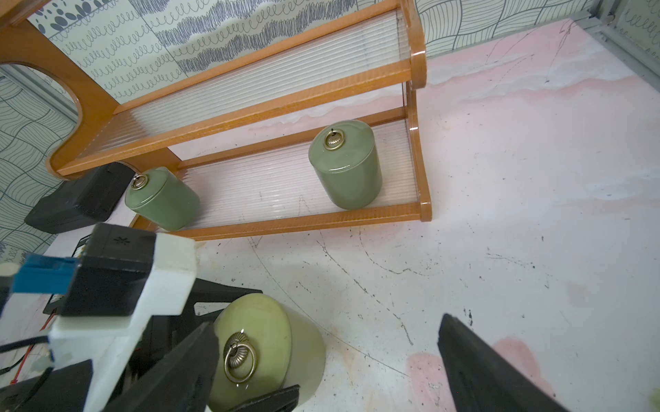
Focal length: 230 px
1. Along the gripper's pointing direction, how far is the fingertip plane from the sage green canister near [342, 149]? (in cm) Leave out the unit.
17.3
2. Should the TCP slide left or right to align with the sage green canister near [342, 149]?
right
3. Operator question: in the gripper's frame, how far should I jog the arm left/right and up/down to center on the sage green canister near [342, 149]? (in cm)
right by 1.4, up by 2.6
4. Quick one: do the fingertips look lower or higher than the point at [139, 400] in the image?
higher
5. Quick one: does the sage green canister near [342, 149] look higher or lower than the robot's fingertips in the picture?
higher
